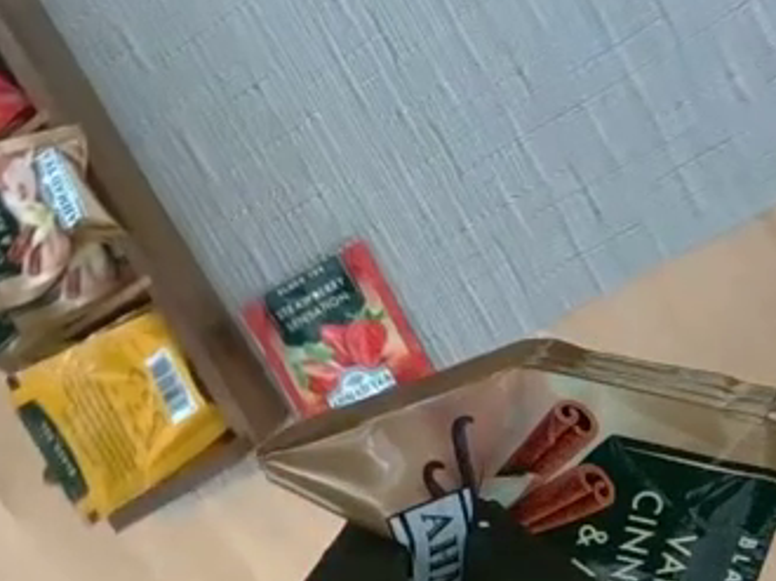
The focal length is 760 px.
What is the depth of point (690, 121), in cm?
30.2
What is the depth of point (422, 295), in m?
0.335
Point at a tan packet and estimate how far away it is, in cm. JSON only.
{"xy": [15, 208], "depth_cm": 29.9}
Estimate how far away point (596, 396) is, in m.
0.096
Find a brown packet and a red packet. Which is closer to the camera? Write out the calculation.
Brown packet: pixel (640, 459), depth ~ 9.8 cm
Red packet: pixel (328, 323), depth ~ 34.2 cm
Compare the depths: 9.8 < 34.2
Closer to the camera: brown packet
